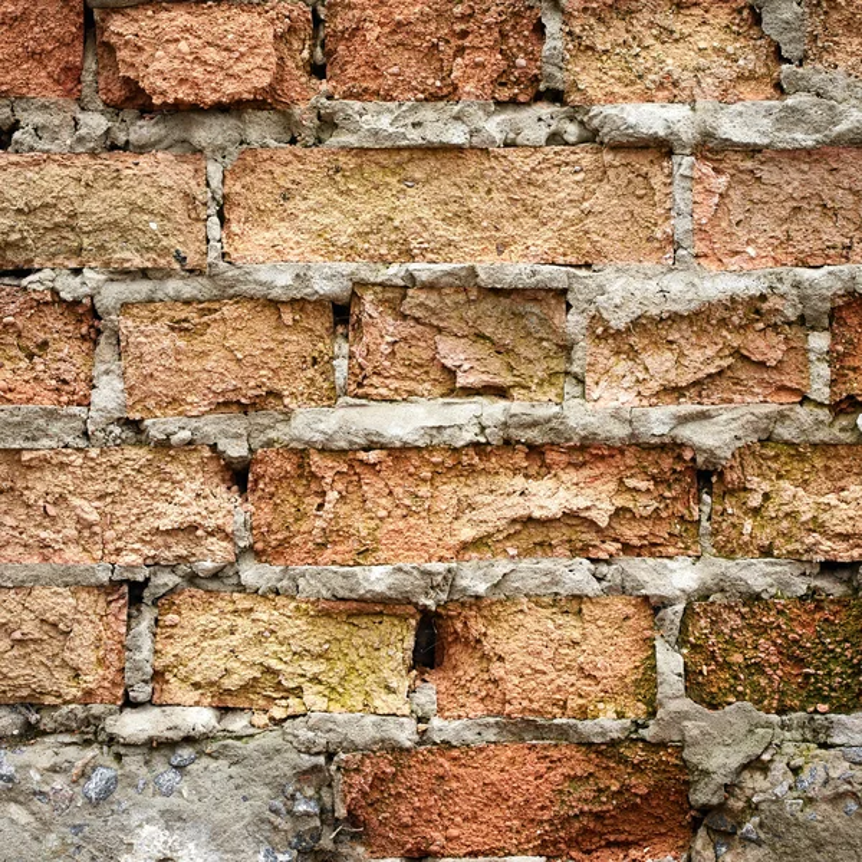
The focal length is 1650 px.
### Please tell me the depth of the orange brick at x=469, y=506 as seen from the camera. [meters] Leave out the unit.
0.921

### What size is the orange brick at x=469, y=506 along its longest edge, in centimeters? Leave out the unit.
24.5

